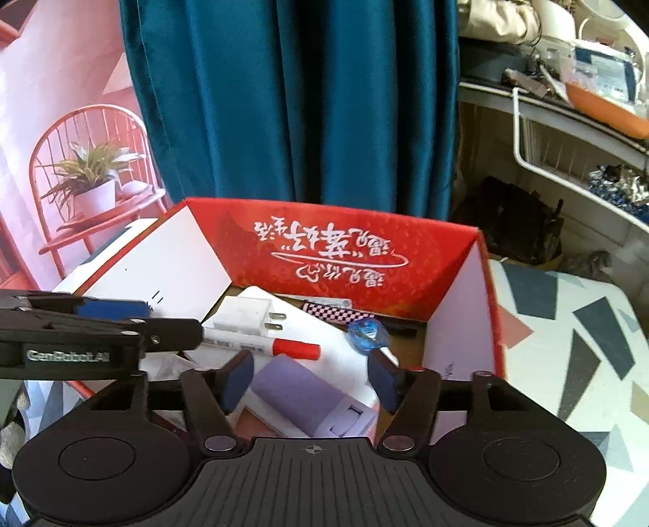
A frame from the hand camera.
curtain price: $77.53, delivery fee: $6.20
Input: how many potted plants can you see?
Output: there is one potted plant.
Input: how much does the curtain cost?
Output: $77.53
Input: Point [120, 185] is it farther from camera than point [438, 279]? Return JSON.
Output: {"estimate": true}
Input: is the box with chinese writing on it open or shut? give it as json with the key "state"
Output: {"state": "open"}
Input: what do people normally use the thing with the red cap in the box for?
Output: it's a marker, normally used for writing or drawing.
Input: Compute the depth of the red box at [345, 260] in camera coordinates. Answer in cm. Return JSON.
Output: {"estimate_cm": 28.1}
Input: Estimate depth: the teal curtain at [292, 101]. Answer in cm. Return JSON.
Output: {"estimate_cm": 37.2}
